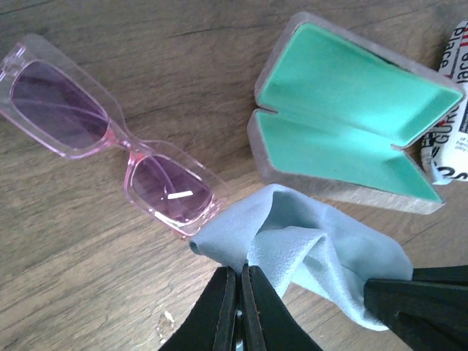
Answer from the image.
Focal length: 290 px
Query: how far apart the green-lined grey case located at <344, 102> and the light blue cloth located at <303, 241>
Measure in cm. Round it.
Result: 17 cm
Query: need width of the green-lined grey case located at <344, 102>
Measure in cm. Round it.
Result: 11 cm
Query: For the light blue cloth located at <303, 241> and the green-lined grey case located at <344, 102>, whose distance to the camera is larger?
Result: the green-lined grey case
